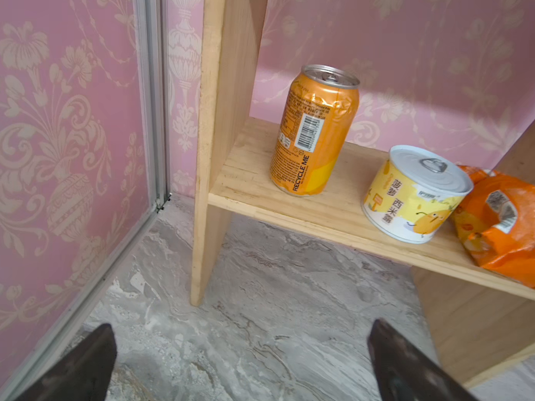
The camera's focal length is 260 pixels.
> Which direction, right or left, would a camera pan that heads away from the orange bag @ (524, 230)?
Left
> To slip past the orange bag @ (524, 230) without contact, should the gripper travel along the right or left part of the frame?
Left
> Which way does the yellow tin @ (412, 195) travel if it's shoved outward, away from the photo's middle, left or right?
Right
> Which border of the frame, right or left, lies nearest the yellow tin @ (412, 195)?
Right
